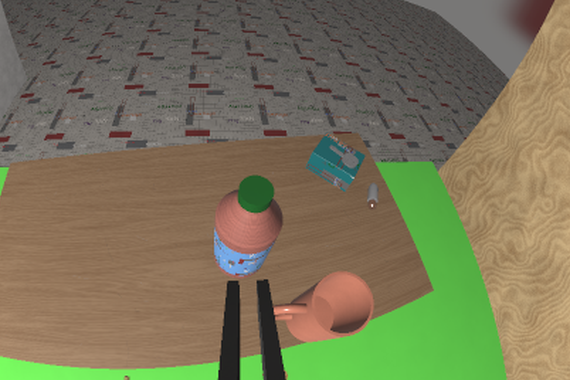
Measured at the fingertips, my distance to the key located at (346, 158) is 35 cm.
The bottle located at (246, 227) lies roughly 12 cm from the fingertips.
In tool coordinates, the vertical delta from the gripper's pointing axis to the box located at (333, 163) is 3 cm up.
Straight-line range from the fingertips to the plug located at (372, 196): 36 cm.
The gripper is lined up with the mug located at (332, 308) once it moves 11 cm to the right and 14 cm down.
